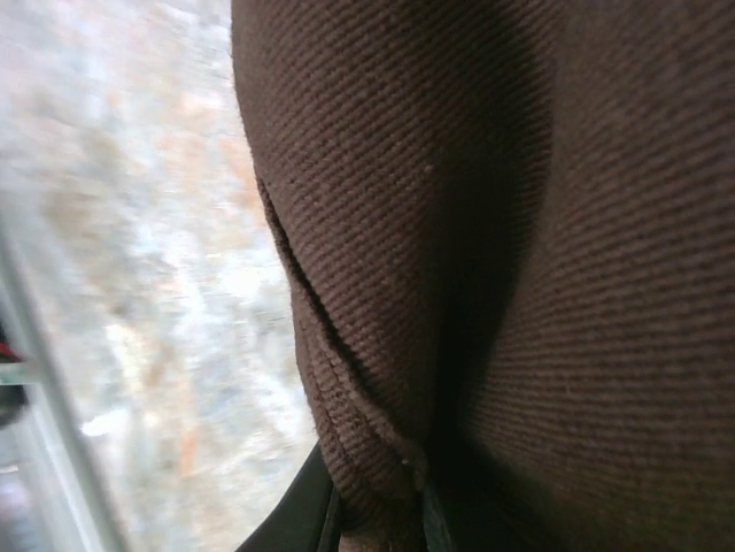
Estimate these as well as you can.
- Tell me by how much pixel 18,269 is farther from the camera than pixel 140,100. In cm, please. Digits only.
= 9.7
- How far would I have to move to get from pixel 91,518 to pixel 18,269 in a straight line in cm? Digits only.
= 17.0
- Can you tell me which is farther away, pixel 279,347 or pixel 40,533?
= pixel 40,533
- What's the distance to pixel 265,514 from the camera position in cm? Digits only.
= 19.6
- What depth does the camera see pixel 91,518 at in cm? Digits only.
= 28.4
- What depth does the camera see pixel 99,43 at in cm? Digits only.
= 21.7
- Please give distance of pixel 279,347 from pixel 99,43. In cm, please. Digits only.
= 17.6
